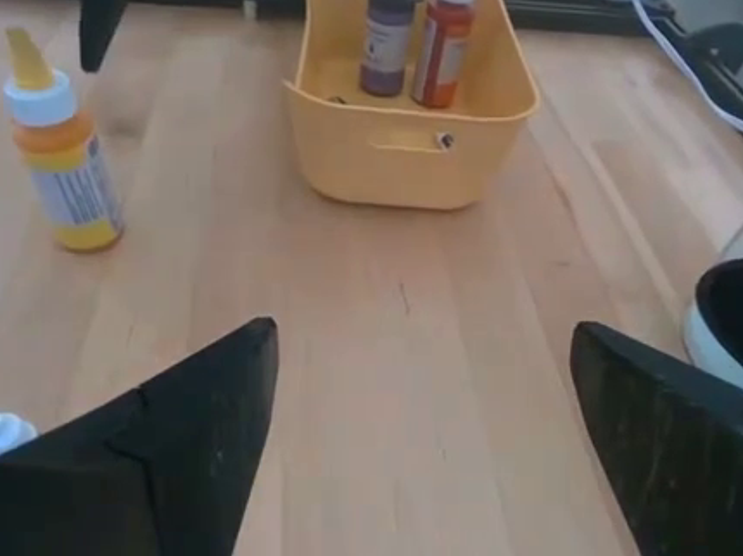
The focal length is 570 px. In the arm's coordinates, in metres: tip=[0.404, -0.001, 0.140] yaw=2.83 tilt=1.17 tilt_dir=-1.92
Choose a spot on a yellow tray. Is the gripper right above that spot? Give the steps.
Yellow tray: at (412, 142)
Spot straight below the gripper: below the picture
Offset right in the picture ≈ 0.016 m
Offset up in the picture ≈ 0.195 m
Picture right, in the arm's axes = (cos(yaw), sin(yaw)) = (cos(2.83), sin(2.83)) = (-0.952, 0.307)
Picture up, in the arm's axes = (-sin(yaw), cos(yaw)) = (-0.307, -0.952)
Move = offset right · picture right + offset up · picture up = 0.016 · (-0.952, 0.307) + 0.195 · (-0.307, -0.952) = (-0.075, -0.181) m
Goal = tip + move = (0.404, -0.001) + (-0.075, -0.181) = (0.329, -0.182) m
Distance to move = √((-0.075)² + (-0.181)²) = 0.196 m
Lined up (within 0.02 m)? 0.196 ≥ 0.02, so no
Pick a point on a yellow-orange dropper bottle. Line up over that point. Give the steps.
Yellow-orange dropper bottle: at (57, 149)
Spot straight below the gripper: below the picture
Offset right in the picture ≈ -0.151 m
Offset up in the picture ≈ 0.156 m
Picture right, in the arm's axes = (cos(yaw), sin(yaw)) = (cos(2.83), sin(2.83)) = (-0.952, 0.307)
Picture up, in the arm's axes = (-sin(yaw), cos(yaw)) = (-0.307, -0.952)
Move = offset right · picture right + offset up · picture up = -0.151 · (-0.952, 0.307) + 0.156 · (-0.307, -0.952) = (0.096, -0.195) m
Goal = tip + move = (0.404, -0.001) + (0.096, -0.195) = (0.500, -0.196) m
Distance to move = √(0.096² + (-0.195)²) = 0.217 m
Lined up before the move (within 0.02 m)? 0.217 ≥ 0.02, so no
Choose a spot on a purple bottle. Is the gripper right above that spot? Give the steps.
Purple bottle: at (386, 21)
Spot straight below the gripper: below the picture
Offset right in the picture ≈ 0.002 m
Offset up in the picture ≈ 0.317 m
Picture right, in the arm's axes = (cos(yaw), sin(yaw)) = (cos(2.83), sin(2.83)) = (-0.952, 0.307)
Picture up, in the arm's axes = (-sin(yaw), cos(yaw)) = (-0.307, -0.952)
Move = offset right · picture right + offset up · picture up = 0.002 · (-0.952, 0.307) + 0.317 · (-0.307, -0.952) = (-0.099, -0.301) m
Goal = tip + move = (0.404, -0.001) + (-0.099, -0.301) = (0.305, -0.302) m
Distance to move = √((-0.099)² + (-0.301)²) = 0.317 m
Lined up (within 0.02 m)? 0.317 ≥ 0.02, so no
